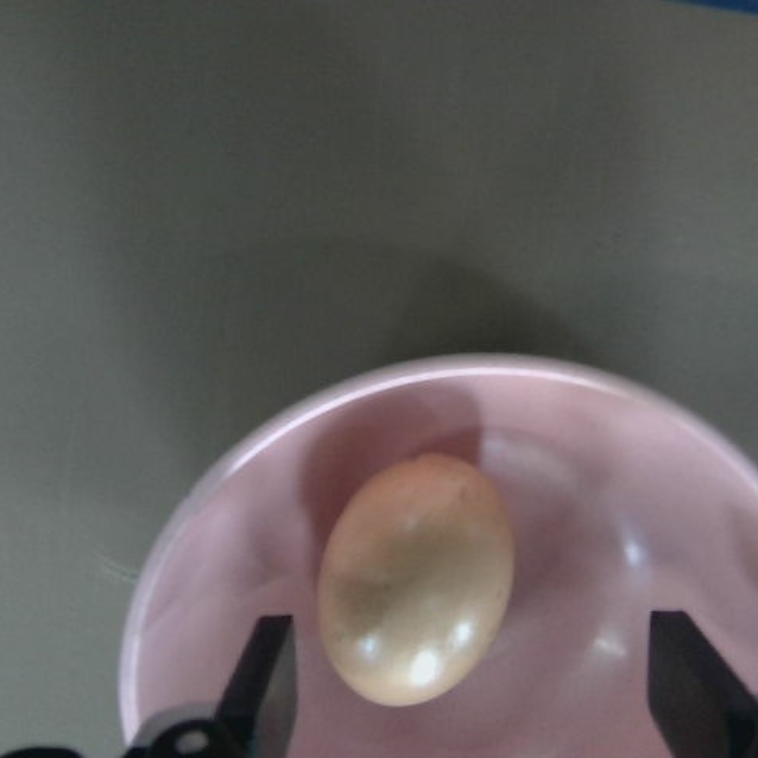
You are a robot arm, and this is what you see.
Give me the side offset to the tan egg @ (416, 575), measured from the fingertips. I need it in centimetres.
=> 1.1 cm left
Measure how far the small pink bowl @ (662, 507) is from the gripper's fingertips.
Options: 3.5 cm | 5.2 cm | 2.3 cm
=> 5.2 cm
